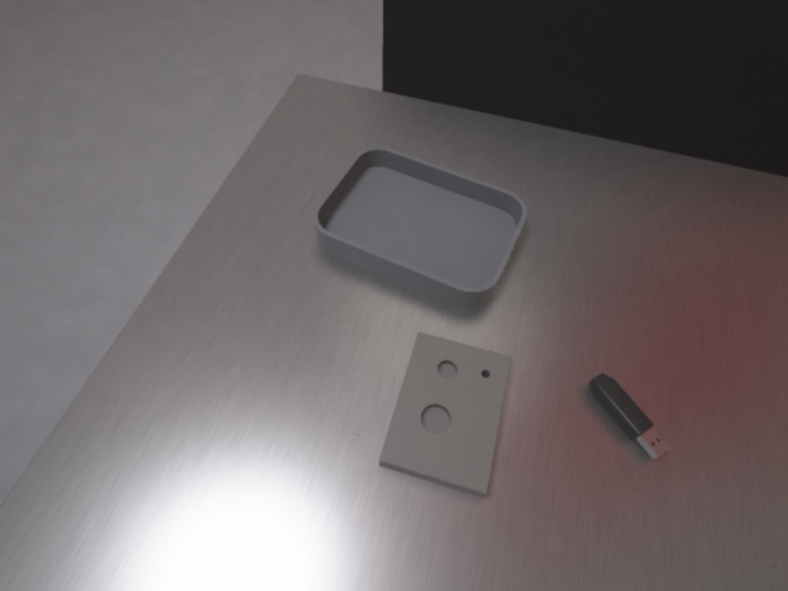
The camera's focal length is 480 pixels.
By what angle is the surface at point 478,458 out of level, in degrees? 0 deg.
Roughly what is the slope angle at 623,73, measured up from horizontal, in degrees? 90 deg.
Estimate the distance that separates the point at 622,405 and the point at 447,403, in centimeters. 8.8 centimetres.
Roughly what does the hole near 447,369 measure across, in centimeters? 1.0 centimetres.
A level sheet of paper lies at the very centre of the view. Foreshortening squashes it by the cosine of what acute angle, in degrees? 32 deg.
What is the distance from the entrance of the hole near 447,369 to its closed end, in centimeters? 0.4 centimetres.
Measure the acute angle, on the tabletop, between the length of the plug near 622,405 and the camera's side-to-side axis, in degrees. 59 deg.
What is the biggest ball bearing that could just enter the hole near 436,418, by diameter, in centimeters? 1.5 centimetres.
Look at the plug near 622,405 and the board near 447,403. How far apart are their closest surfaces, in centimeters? 4.3 centimetres.
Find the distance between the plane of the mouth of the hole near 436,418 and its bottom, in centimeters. 0.5 centimetres.
